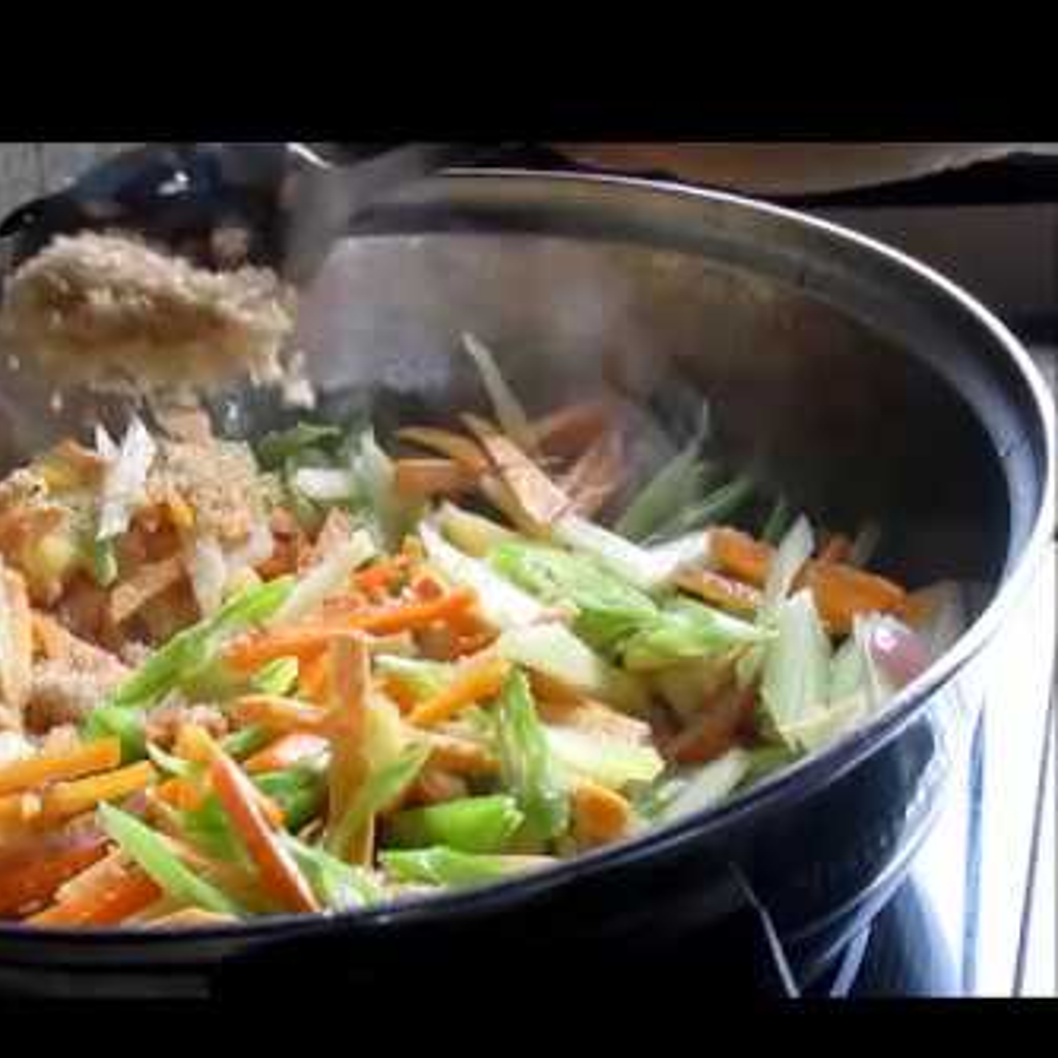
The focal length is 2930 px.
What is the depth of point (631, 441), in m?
0.688
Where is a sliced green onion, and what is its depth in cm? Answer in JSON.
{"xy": [457, 866], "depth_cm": 54.7}
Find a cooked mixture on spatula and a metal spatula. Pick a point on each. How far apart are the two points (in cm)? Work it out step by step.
Cooked mixture on spatula: at (147, 318), depth ≈ 55.9 cm
Metal spatula: at (229, 201), depth ≈ 53.7 cm
Difference in the image plane ≈ 2.5 cm
Depth difference = 55.9 - 53.7 = 2.2 cm
Distance = √(difference in the image plane² + depth difference²) = √(2.5² + 2.2²) = 3.3 cm
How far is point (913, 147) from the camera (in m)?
0.552
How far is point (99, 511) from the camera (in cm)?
66.3
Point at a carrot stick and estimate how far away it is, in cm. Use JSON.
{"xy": [7, 806], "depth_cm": 57.4}
